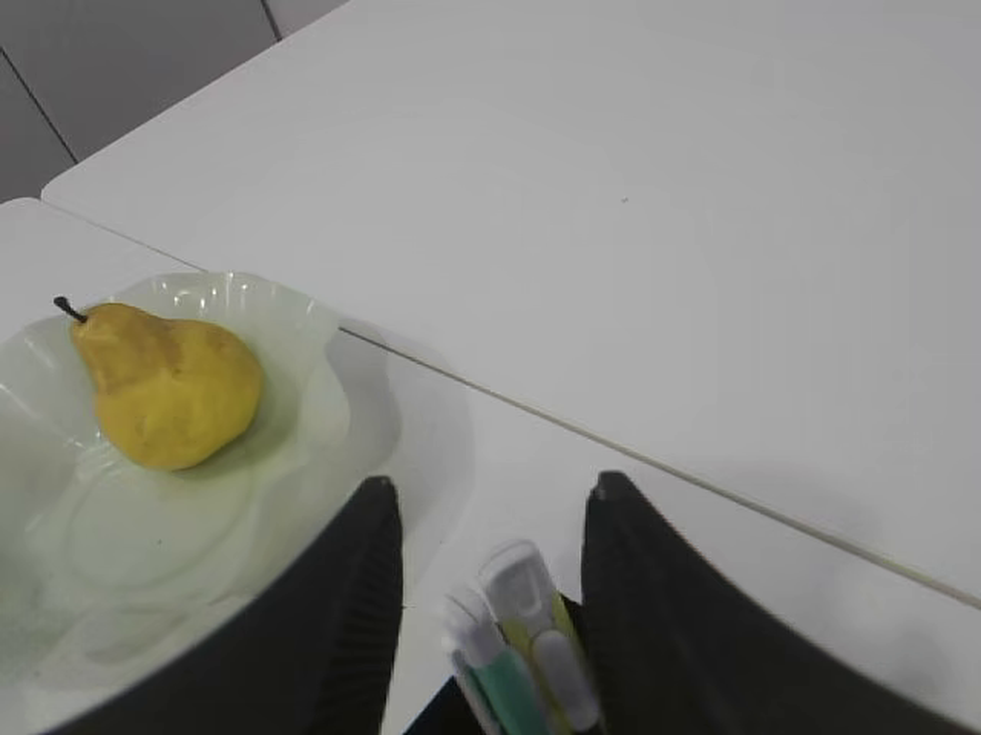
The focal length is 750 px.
Is the gripper currently to the right of the pear seen at (178, 382), so that it must move left? Answer yes or no.
Yes.

Work out how far the pear seen at (178, 382) is from the camera's viewpoint. I need it in centimeters.
34 centimetres, roughly.

